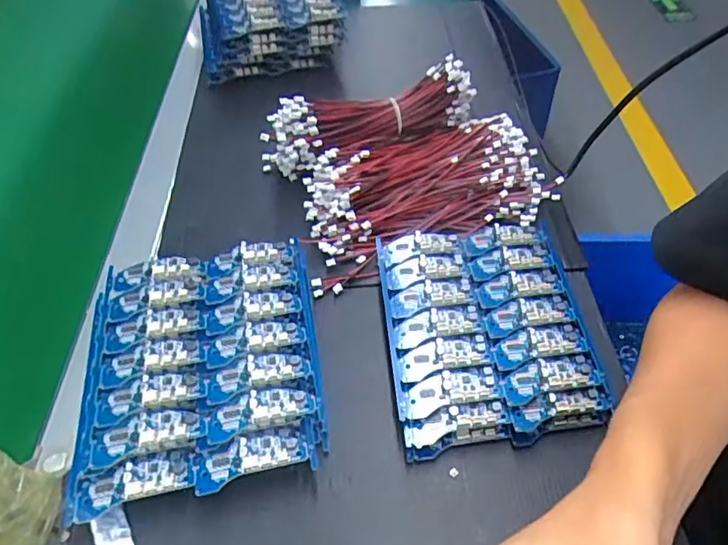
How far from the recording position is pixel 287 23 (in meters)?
0.597

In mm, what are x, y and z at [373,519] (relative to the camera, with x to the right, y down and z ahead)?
(6, 150, 336)

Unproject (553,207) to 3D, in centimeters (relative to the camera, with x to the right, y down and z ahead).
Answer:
(16.7, -5.8, 47.5)

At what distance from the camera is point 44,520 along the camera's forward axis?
0.325 m

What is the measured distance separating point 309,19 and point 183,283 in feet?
1.099

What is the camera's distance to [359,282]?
0.454 m

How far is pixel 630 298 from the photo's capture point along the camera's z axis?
108.0 cm

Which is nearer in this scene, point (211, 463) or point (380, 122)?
point (211, 463)

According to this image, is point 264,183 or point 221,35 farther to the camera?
point 221,35

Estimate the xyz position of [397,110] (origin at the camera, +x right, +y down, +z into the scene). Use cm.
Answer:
(3.2, -15.1, 52.0)

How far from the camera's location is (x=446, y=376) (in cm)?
36.1

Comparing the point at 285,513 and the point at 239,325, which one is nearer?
the point at 285,513

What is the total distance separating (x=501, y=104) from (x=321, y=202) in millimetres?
415

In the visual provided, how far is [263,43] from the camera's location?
0.604 meters

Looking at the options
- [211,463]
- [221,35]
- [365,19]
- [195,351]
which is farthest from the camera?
[365,19]

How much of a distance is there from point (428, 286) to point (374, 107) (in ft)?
0.645

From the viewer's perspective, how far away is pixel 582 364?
1.189ft

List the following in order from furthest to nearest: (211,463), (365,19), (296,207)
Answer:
(365,19), (296,207), (211,463)

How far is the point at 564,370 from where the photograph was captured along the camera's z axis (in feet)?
1.179

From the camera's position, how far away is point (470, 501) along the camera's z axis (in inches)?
13.35

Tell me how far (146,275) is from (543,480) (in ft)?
1.018

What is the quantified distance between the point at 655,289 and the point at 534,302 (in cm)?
83.7

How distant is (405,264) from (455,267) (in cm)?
3.9
